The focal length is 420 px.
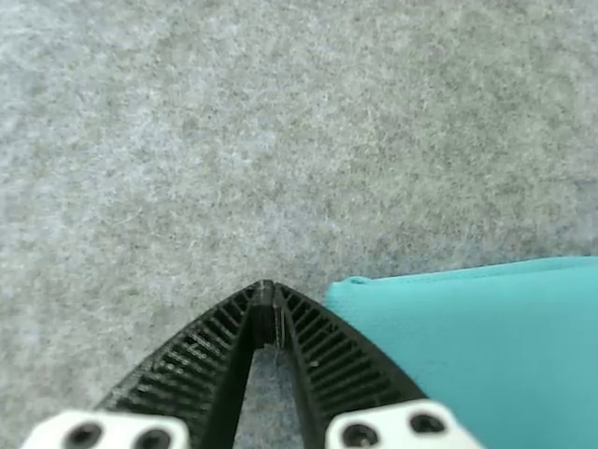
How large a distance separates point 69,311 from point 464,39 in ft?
0.500

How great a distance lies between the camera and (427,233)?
0.133 metres

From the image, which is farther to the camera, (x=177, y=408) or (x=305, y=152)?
(x=305, y=152)

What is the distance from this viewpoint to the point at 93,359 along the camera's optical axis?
0.401 ft

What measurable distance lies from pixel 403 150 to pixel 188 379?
0.308 feet

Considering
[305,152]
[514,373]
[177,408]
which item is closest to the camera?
[177,408]

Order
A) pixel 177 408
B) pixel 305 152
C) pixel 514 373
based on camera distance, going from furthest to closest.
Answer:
pixel 305 152
pixel 514 373
pixel 177 408

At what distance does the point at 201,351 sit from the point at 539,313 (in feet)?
0.289

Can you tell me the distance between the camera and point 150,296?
0.412ft

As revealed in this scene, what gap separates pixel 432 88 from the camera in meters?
0.141

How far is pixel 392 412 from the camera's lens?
0.248ft

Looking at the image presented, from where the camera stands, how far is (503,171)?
5.42 inches

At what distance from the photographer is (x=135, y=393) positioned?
0.275ft

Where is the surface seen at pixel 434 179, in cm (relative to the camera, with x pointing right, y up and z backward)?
(4.6, 1.3, -13.6)

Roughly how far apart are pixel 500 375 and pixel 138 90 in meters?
0.134

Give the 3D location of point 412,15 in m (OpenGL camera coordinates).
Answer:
(0.042, 0.070, -0.146)

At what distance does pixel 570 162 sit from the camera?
0.457ft

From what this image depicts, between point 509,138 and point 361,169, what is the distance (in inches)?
1.98

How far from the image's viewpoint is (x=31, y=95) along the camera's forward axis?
0.134m

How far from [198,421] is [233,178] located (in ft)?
0.243

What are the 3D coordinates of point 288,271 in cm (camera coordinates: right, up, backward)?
(0.0, -1.5, -12.9)

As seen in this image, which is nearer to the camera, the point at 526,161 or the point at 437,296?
the point at 437,296

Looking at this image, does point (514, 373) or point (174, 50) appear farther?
point (174, 50)
